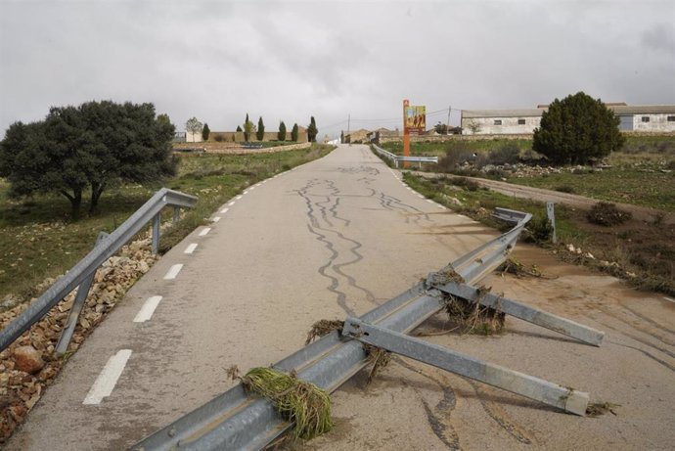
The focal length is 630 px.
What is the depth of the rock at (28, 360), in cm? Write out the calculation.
Endpoints: (13, 360), (43, 360)
True span: about 24.8 cm
Span in pixels = 43 - 13 = 30 px
Distance from the camera = focal length * true span / span in pixels = 630 * 24.8 / 30 = 520.8 cm
